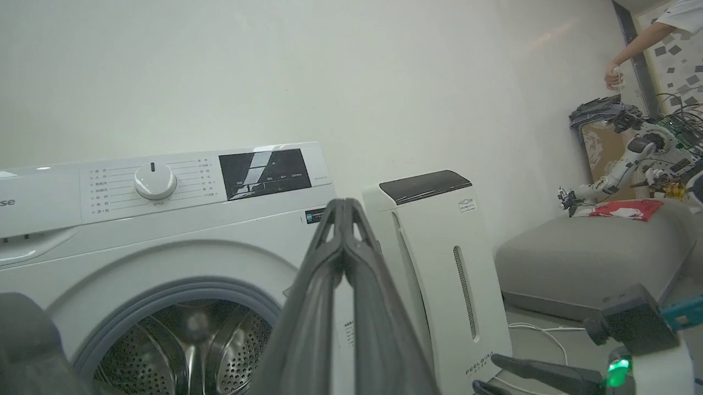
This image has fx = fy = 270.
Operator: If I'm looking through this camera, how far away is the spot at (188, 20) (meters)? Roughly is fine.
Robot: 0.83 meters.
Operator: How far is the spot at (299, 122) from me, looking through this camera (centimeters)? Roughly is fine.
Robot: 100 centimeters.
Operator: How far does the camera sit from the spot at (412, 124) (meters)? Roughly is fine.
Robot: 1.27 meters.
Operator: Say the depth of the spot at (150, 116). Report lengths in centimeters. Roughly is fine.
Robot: 76 centimeters.
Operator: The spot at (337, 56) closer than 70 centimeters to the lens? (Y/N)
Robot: N.
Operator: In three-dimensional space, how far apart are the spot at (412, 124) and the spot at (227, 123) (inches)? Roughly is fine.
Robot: 32 inches.
